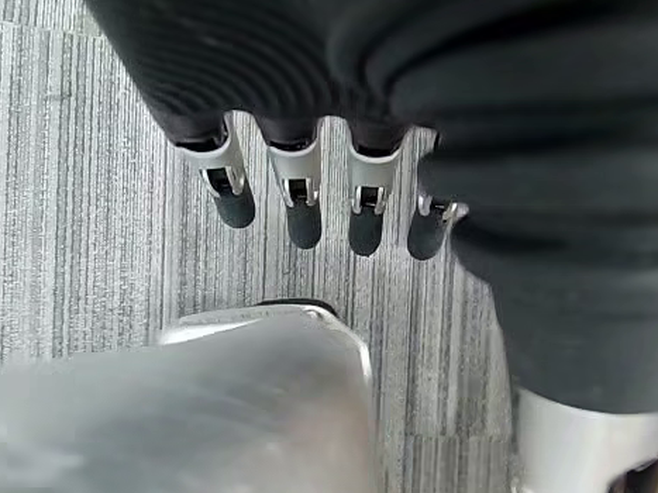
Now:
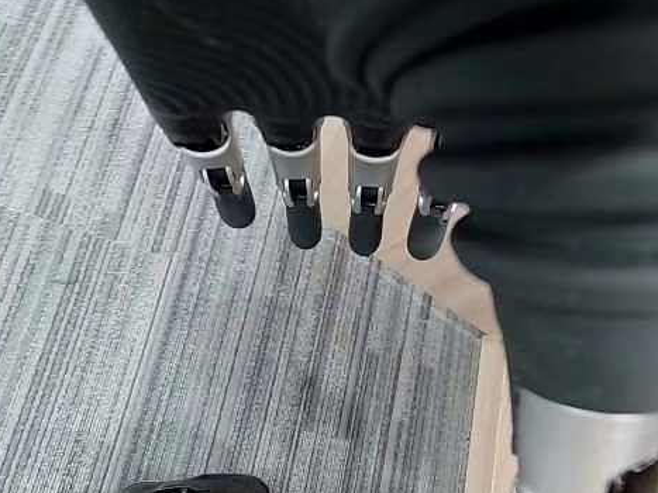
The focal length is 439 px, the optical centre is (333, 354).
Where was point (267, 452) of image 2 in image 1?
[324, 267]
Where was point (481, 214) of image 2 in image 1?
on the gripper
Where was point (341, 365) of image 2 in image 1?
hidden
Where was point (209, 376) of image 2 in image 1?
hidden
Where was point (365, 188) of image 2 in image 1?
on the gripper
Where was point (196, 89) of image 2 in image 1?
on the gripper
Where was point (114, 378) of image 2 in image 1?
[142, 203]
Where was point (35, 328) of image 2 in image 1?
[42, 158]
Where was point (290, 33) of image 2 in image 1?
on the gripper
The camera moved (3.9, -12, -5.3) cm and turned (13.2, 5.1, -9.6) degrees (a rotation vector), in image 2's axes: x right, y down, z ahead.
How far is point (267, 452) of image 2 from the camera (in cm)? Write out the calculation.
Same point in image 1: (324, 267)
Lens distortion: small
With the camera's turn undone = (324, 267) rotated by (-13.2, -5.1, 9.6) degrees = (291, 365)
Disparity in y = 365 - 452 = -87 px
Pixels from centre = 365 - 354 = 11 px
Depth = (focal length * move down - pixels from centre * move ahead) / disparity = (439 * (-12) - 11 * (-5.3)) / (-87) = (-5268 - (-58.3)) / (-87) = -5209.7 / (-87) = 59.9 cm
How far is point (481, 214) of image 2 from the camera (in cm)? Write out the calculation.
Same point in image 1: it moves with the camera, so can't triangulate
Depth by eye ≈ 6.0 cm
